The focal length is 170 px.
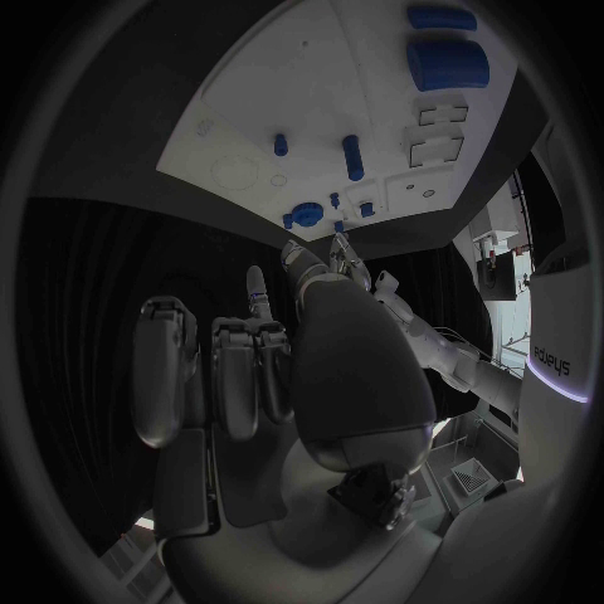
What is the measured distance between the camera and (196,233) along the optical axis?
716 millimetres

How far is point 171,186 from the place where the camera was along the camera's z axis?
17.9 centimetres

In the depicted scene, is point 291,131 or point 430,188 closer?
point 291,131

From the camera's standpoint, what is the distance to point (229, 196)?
23.5 cm

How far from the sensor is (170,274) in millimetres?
626

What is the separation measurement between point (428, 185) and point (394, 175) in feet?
0.232

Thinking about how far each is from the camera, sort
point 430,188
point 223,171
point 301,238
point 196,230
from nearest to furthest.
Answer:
point 223,171, point 430,188, point 301,238, point 196,230

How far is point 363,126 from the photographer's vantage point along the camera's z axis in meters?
0.123

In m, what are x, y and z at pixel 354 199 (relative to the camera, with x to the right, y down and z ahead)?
(0.098, -0.142, 0.265)

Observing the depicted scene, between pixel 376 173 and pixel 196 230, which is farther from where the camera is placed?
pixel 196 230

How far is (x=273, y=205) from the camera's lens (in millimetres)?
280

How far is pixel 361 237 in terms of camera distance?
0.474 metres

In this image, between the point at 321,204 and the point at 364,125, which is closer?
the point at 364,125

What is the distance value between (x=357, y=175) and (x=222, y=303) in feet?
2.433

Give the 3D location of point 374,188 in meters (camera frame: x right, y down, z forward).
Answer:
(0.124, -0.147, 0.234)

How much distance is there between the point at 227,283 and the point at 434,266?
5.026 feet

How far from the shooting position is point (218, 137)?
13.3 centimetres

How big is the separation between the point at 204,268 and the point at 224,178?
0.629 m

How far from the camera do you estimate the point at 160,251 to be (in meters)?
0.614

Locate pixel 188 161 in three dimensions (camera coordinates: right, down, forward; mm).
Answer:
(-130, -132, 148)

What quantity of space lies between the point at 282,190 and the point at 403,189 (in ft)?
0.662

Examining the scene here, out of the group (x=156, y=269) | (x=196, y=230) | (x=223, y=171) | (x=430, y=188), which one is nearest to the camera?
(x=223, y=171)

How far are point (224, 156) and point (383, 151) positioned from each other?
0.634ft
